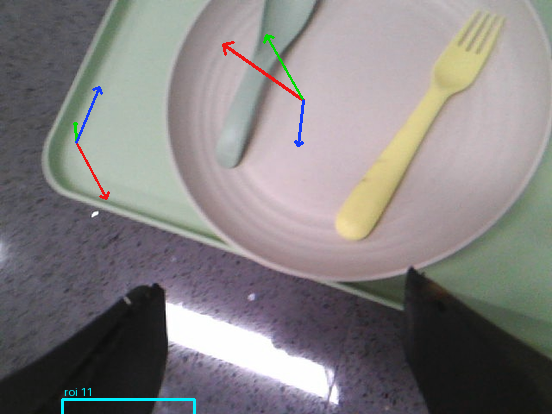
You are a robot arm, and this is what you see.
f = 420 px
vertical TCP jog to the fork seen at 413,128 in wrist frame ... up 1.8 cm
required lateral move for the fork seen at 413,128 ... right
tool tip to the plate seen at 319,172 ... 16.8 cm
